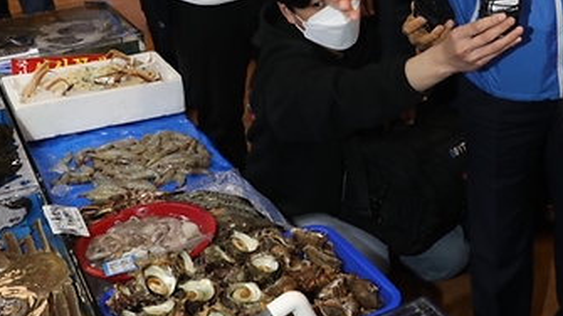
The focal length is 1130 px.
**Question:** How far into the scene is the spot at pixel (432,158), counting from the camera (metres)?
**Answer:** 2.68

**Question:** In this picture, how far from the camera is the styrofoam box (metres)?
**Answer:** 2.63

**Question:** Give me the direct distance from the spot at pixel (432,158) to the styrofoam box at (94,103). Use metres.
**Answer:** 0.80

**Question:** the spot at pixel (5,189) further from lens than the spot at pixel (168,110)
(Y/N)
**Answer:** N

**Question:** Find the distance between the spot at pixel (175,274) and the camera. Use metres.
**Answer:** 1.98

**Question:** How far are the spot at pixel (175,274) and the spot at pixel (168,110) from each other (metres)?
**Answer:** 0.83

